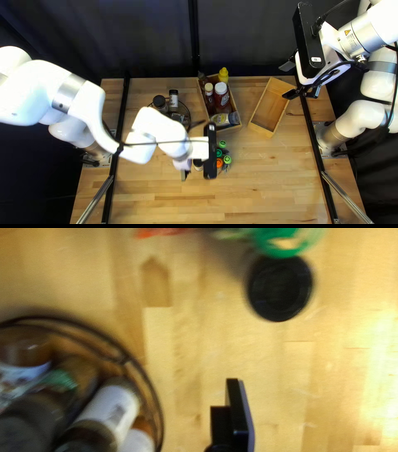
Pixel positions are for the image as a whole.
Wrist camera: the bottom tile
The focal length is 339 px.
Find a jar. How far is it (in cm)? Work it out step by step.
Position in the image: (279, 289)
Edges: (245, 288), (312, 290)
Span in the image = √((312 - 245)² + (290 - 288)²) = 67 px
Physical span ≈ 4.2 cm
Distance from the camera = focal length × physical span / span in the image = 339 × 4.2 / 67 = 21.3 cm
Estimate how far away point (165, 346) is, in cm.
34.6
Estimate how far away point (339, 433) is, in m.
0.371
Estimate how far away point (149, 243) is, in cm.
30.9
